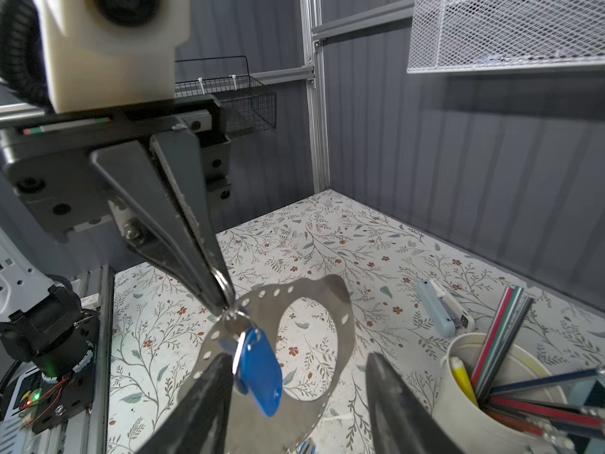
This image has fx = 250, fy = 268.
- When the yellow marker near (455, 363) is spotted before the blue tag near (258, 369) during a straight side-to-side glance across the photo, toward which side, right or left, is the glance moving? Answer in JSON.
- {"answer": "left"}
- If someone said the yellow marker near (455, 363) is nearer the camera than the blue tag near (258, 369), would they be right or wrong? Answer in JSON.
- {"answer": "wrong"}
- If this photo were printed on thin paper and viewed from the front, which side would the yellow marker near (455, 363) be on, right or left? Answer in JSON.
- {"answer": "right"}
